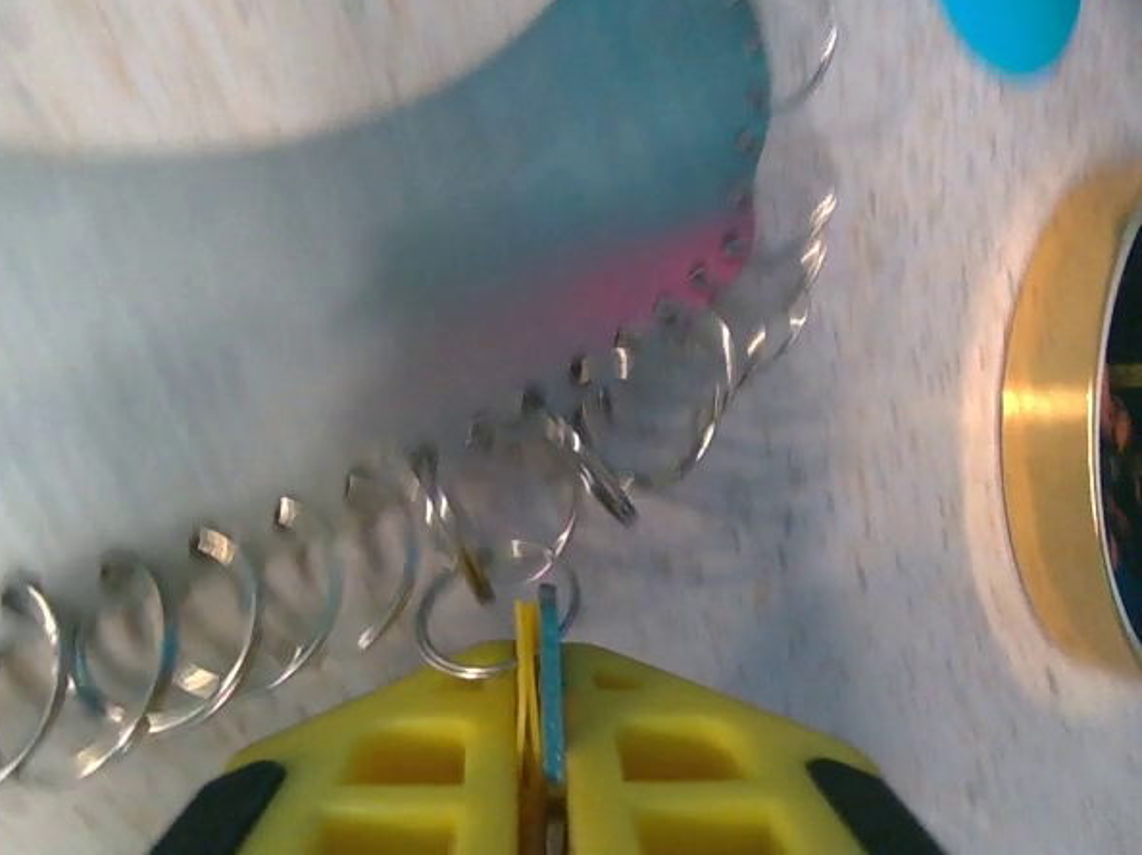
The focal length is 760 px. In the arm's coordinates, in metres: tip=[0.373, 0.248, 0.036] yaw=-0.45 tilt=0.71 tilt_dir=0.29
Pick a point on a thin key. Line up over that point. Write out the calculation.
Thin key: pixel (546, 702)
Where the gripper would land: (457, 633)
Offset right in the image: about -0.012 m, ignoring height (the point only appears right of the landing spot because of the viewpoint)
Offset up in the image: about 0.008 m, ignoring height (the point only appears below the landing spot because of the viewpoint)
Image right, in the arm's axes = (cos(yaw), sin(yaw)) = (cos(-0.45), sin(-0.45)) = (0.900, -0.435)
Image up, in the arm's axes = (-sin(yaw), cos(yaw)) = (0.435, 0.900)
Move = offset right * image right + offset up * image up = -0.012 * (0.900, -0.435) + 0.008 * (0.435, 0.900) = (-0.007, 0.012) m
Goal = tip + move = (0.373, 0.248) + (-0.007, 0.012) = (0.366, 0.260) m
Length of the move = sqrt((-0.007)^2 + 0.012^2) = 0.014 m
Lined up before the move (within 0.02 m)? 0.014 < 0.02, so yes
